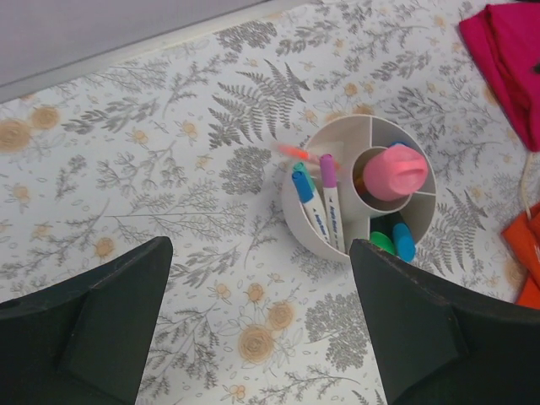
- After img = np.flipud(img), which side of the green cap @ (x=299, y=168) is the pink-capped bottle @ (x=396, y=173) on, left or right?
= right
- If you extend the line from the green cap @ (x=299, y=168) through the pink-capped bottle @ (x=396, y=173) beyond the pink-capped bottle @ (x=396, y=173), does it keep heading left or right horizontally?
= right
